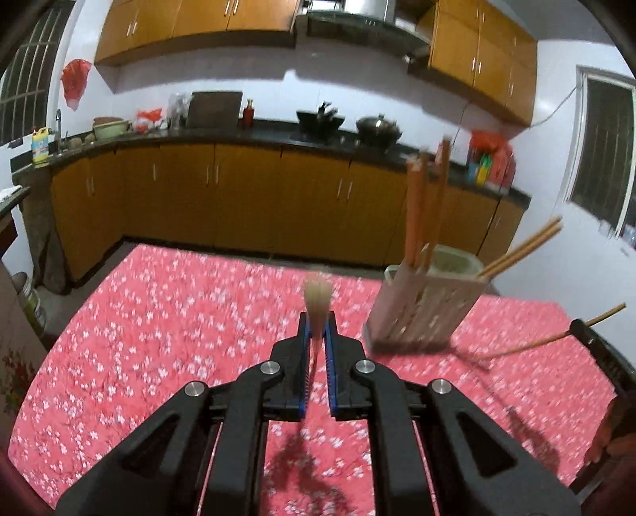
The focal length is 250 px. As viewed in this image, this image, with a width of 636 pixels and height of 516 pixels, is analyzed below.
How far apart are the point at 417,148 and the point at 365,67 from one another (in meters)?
0.78

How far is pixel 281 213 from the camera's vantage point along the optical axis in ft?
4.58

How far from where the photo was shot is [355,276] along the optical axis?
5.129 ft

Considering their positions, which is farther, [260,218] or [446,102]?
[446,102]

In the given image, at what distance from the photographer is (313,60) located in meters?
1.36

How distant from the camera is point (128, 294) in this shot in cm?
29.7

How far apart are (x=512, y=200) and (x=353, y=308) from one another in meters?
1.85

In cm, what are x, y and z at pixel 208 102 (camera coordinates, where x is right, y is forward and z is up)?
(-80.1, 141.1, 114.4)

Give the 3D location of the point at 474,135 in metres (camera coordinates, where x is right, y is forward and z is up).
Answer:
(1.357, 1.609, 1.061)

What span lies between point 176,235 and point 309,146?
1.00 meters

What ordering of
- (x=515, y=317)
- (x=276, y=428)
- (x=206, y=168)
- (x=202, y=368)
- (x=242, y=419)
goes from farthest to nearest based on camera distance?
(x=206, y=168) > (x=515, y=317) > (x=202, y=368) > (x=276, y=428) > (x=242, y=419)

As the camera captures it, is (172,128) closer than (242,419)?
No

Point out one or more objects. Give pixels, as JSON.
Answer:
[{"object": "pale chopstick", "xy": [317, 302]}]

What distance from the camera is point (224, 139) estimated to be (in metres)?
1.14

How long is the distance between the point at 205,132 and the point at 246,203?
53.7cm

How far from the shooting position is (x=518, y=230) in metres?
1.52

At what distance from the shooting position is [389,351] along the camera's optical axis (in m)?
0.31

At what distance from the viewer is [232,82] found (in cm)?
139.5
